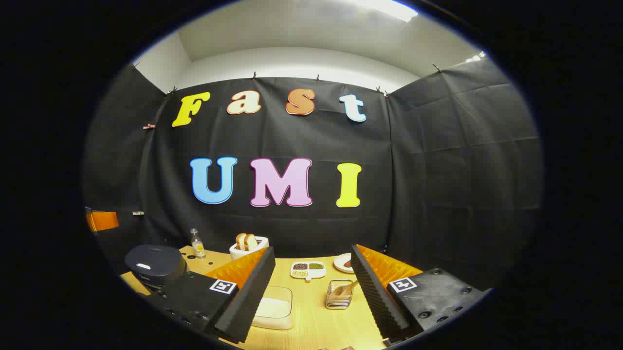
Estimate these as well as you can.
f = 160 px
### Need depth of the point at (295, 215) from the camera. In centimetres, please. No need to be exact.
Along the camera's viewing axis, the point at (295, 215) is 88 cm out.

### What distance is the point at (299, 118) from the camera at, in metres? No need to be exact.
From the lens, the point at (299, 118) is about 0.97 m away.

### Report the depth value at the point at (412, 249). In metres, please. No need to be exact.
The point at (412, 249) appears at a camera distance of 0.78 m.

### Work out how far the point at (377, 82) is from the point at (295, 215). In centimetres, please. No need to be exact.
From the point at (377, 82) to the point at (295, 215) it is 174 cm.

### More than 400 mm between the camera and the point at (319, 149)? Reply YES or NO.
YES

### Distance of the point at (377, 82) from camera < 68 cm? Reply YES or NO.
NO

